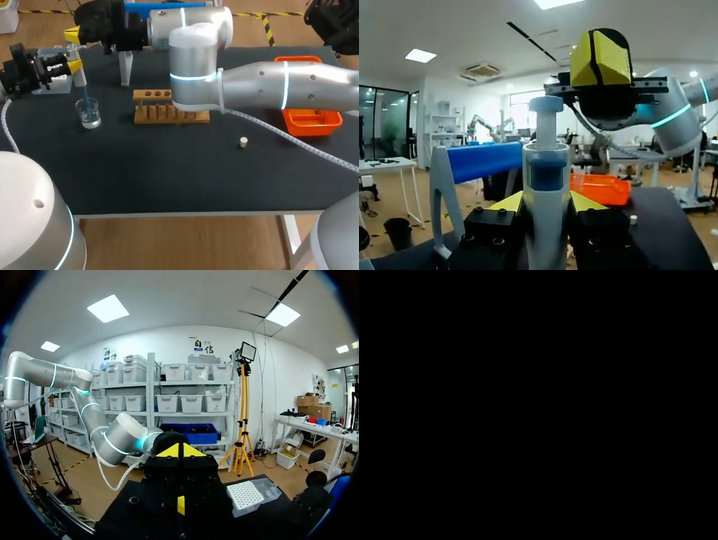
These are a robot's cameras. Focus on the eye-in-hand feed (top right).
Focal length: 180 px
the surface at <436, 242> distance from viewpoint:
0.3m.
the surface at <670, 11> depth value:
1.5m.
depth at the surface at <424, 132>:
4.1m.
